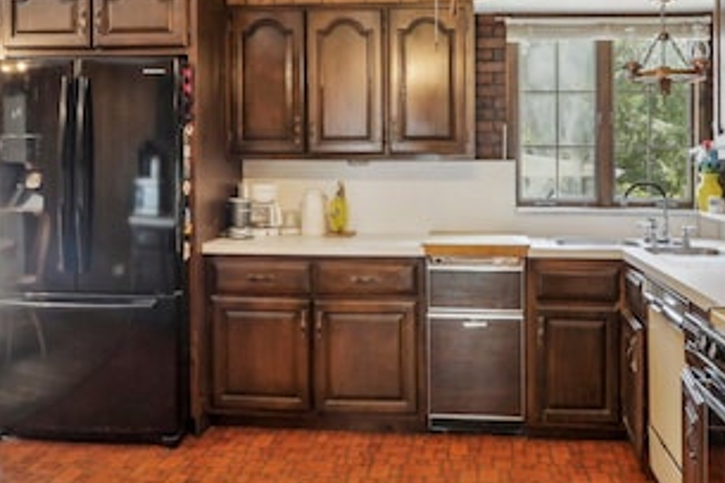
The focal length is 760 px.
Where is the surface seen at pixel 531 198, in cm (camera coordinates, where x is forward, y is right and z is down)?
(416, 94, -24)

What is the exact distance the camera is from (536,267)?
136 inches

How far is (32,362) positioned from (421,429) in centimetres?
183

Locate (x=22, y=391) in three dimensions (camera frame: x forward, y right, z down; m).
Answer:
(3.72, -1.56, 0.68)

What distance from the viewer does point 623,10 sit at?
3905 millimetres

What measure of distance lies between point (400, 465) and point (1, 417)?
1.89m

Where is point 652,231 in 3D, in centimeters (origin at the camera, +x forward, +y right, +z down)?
(366, 143, -5)

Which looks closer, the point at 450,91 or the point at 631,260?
the point at 631,260

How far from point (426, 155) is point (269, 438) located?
5.17 ft

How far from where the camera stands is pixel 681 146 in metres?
3.98

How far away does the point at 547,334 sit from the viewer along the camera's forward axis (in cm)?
346

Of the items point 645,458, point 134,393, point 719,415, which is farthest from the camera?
point 134,393

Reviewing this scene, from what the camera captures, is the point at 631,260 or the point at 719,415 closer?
the point at 719,415

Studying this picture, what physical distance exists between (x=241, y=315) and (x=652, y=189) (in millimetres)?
2245

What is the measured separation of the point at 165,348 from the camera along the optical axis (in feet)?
11.8

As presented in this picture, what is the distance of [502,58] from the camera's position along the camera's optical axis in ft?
13.3

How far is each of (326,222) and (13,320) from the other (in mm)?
1566

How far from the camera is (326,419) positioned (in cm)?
376

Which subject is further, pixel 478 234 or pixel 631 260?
pixel 478 234

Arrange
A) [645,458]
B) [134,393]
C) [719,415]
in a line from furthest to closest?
[134,393], [645,458], [719,415]

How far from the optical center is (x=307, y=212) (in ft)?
13.6

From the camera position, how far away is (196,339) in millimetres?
3710

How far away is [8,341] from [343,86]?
78.2 inches
